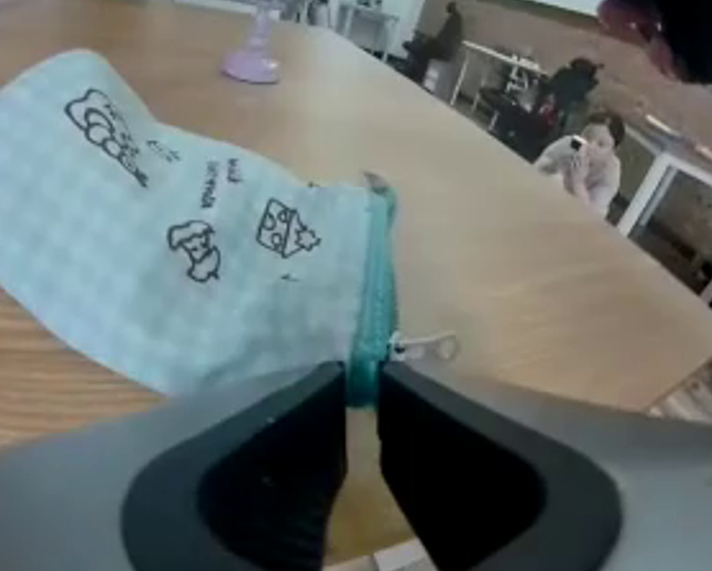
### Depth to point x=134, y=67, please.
~14.0 inches.

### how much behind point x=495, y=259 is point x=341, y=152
~2.6 inches.

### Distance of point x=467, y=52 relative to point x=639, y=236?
~113.3 inches.

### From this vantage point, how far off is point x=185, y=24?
~23.9 inches.

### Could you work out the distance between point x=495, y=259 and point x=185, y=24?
~29.1 inches.

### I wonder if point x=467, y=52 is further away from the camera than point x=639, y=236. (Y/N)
Y.

